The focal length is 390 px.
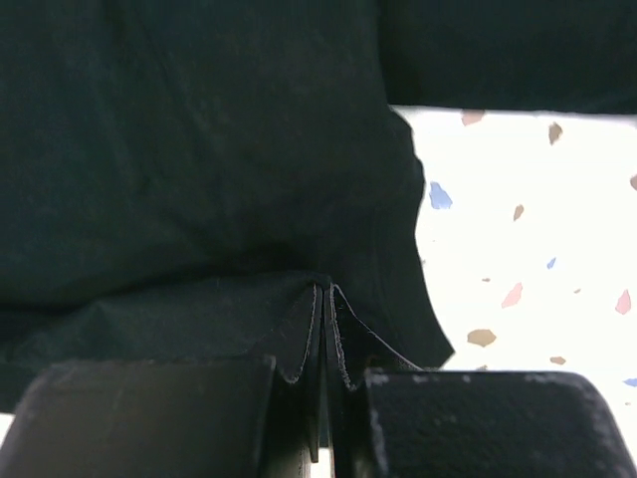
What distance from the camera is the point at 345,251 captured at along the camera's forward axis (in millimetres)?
230

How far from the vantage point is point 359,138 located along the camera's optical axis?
0.648ft

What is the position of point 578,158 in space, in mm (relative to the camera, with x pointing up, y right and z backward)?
(51, 148, -227)

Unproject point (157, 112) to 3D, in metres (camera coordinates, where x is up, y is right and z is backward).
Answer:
(0.070, -0.089, -0.205)

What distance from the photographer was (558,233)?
240mm

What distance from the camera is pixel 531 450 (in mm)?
29

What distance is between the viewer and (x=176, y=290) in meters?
0.24

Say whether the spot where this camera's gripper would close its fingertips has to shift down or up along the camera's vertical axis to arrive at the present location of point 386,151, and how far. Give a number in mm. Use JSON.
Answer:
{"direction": "up", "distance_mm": 66}

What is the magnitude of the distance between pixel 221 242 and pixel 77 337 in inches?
4.57

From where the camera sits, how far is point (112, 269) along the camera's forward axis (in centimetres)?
23.7

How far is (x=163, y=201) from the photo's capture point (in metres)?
0.22

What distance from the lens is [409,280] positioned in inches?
9.53

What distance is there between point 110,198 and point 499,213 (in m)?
0.23

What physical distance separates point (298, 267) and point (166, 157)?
9.6 cm

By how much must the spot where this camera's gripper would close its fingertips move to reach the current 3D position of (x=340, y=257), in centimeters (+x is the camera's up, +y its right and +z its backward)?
(1.1, 1.0, -8.1)

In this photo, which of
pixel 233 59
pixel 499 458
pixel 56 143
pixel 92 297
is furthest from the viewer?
pixel 92 297

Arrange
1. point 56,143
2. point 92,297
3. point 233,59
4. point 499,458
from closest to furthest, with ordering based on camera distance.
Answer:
point 499,458 < point 233,59 < point 56,143 < point 92,297

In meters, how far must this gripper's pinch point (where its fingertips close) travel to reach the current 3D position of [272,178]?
0.09

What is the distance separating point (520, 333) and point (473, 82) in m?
0.16

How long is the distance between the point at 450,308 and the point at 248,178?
15.0 cm

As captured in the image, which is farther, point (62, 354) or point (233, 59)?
point (62, 354)

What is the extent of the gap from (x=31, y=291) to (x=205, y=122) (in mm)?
160

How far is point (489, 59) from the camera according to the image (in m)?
0.19

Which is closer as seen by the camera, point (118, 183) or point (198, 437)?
point (198, 437)

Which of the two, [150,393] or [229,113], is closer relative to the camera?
[150,393]

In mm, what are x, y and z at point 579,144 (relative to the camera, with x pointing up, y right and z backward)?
(58, 147, -225)

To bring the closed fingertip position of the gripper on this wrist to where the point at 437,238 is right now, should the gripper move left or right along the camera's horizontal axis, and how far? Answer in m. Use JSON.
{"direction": "right", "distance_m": 0.069}
